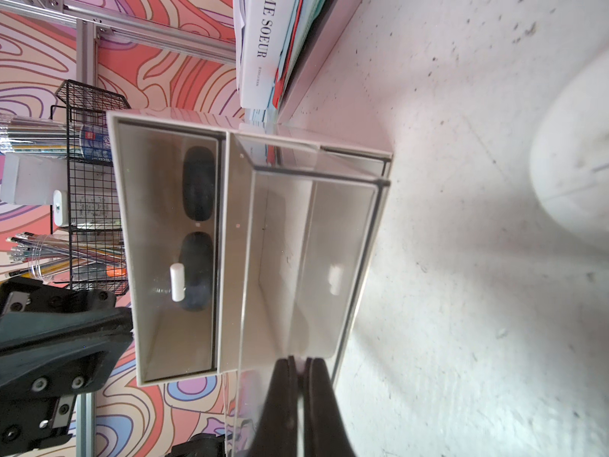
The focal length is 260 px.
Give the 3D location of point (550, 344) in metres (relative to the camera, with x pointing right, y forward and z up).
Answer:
(0.080, 0.083, -0.035)

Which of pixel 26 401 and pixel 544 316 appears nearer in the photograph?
pixel 544 316

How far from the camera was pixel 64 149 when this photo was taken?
0.46 m

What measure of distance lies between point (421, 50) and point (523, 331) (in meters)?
0.13

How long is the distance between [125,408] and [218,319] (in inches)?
27.73

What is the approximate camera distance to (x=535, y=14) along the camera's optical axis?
3.44 inches

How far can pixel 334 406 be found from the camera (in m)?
0.07

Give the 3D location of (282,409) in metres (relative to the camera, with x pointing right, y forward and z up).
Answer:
(-0.006, 0.069, -0.045)

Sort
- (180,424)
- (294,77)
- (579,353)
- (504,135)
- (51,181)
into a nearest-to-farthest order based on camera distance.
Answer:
(579,353) < (504,135) < (294,77) < (51,181) < (180,424)

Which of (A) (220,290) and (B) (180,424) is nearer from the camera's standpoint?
(A) (220,290)

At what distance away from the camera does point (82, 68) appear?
1.811 feet

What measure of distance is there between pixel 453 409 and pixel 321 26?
25.5cm

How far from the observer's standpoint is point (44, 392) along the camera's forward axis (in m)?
0.17

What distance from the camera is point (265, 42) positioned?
28.4 cm

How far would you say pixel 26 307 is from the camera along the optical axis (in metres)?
0.19

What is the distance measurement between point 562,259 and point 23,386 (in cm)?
29.0

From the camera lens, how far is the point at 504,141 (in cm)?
9.6

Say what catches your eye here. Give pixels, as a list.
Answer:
- white knob (335,279)
